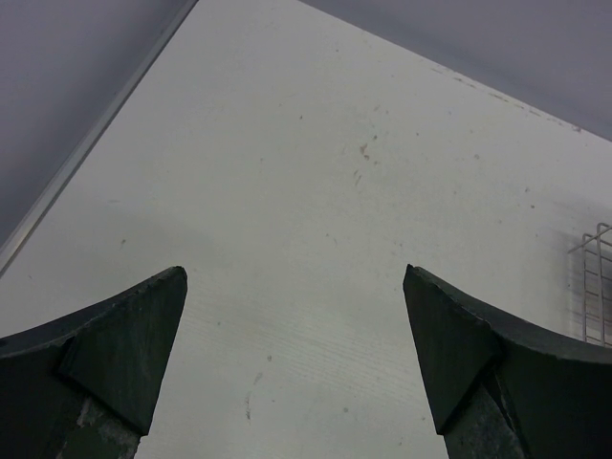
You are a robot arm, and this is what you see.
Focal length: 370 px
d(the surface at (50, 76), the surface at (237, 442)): 407 mm
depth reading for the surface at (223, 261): 403 mm
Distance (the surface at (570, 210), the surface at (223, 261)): 514 mm
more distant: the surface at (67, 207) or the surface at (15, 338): The surface at (67, 207)
